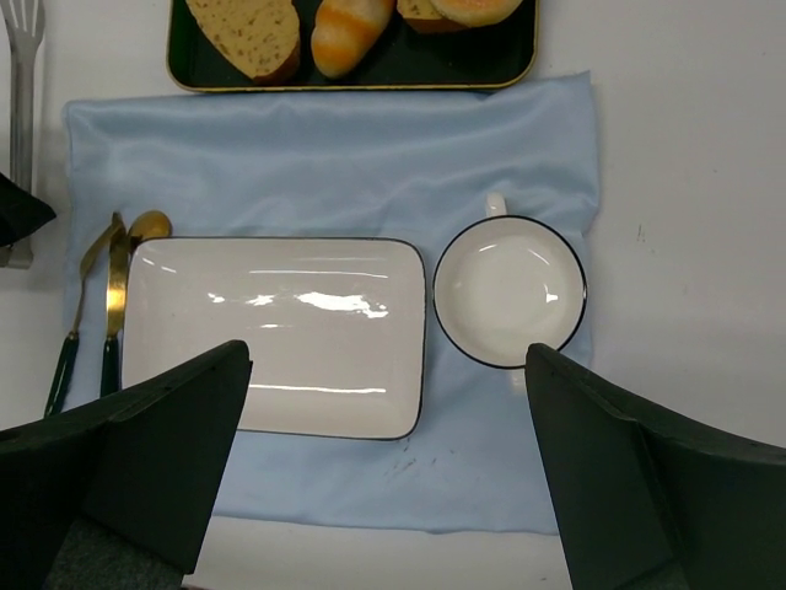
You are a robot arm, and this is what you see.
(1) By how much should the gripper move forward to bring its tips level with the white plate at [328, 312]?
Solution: 15.3 centimeters in the pointing direction.
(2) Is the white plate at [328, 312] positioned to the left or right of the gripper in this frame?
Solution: Should be left.
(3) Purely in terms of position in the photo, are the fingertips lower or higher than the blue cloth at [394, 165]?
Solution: The fingertips are lower in the photo.
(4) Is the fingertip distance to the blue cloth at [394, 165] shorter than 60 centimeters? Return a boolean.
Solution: True
